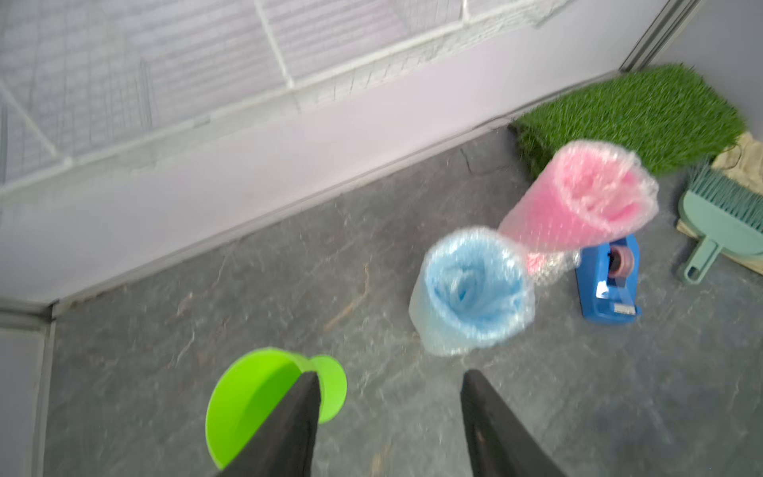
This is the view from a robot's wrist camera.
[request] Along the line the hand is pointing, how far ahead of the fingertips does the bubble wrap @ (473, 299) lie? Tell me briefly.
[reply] To be level with the bubble wrap @ (473, 299), the gripper must still advance 5.7 inches.
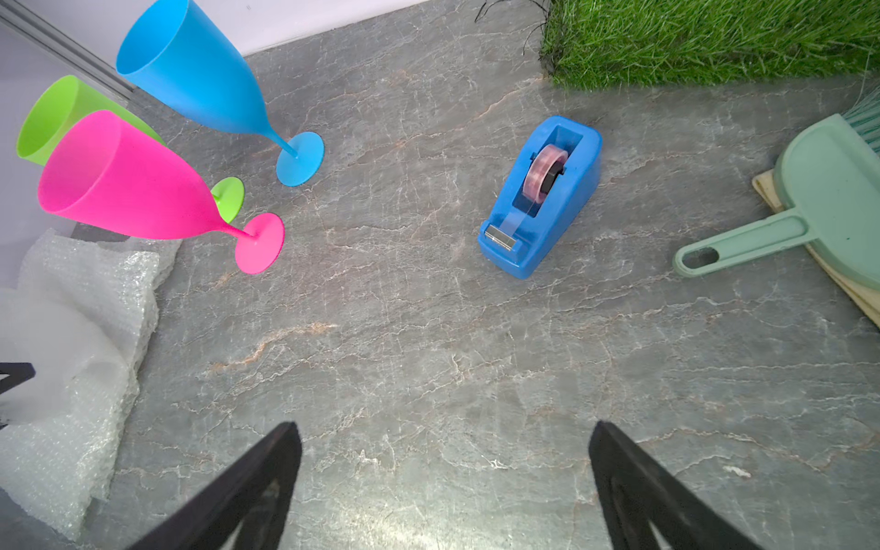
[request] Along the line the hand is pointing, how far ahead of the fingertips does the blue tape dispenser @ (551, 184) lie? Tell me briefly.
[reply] To be level with the blue tape dispenser @ (551, 184), the gripper must still advance 6.9 inches.
